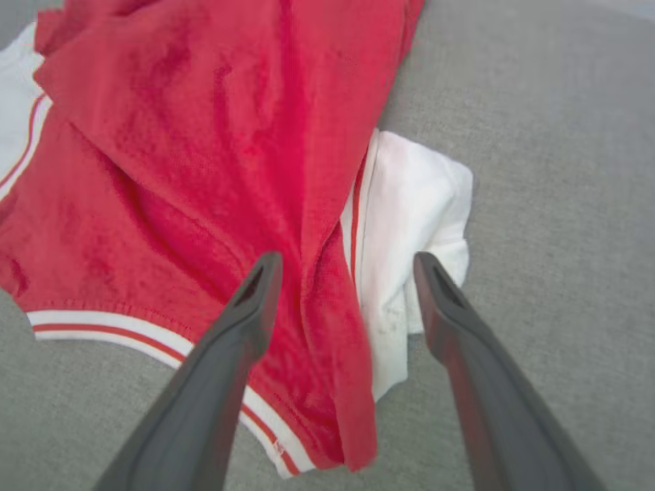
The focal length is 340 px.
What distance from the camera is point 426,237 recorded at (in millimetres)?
153

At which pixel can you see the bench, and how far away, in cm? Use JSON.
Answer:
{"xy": [589, 205], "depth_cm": 17.8}

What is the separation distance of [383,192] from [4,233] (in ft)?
0.68

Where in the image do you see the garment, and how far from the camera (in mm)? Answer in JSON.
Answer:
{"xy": [194, 171], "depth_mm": 177}

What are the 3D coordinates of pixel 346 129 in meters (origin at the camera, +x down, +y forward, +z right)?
(-0.060, 0.171, 0.010)

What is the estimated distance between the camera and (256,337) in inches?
3.32

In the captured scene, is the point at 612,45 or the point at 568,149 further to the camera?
the point at 612,45

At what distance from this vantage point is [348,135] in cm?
17.0

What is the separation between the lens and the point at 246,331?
0.265 feet

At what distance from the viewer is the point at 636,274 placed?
16.4cm

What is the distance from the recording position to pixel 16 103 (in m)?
0.22

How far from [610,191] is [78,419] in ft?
1.01

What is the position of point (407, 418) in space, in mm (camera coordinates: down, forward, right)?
(78, 149, 36)

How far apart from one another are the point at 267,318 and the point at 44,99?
0.23 meters

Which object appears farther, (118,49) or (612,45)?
(612,45)

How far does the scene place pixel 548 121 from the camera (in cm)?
20.0

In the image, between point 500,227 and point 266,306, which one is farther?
point 500,227

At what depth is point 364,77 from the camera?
183mm

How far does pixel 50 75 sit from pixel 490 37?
27.8 centimetres
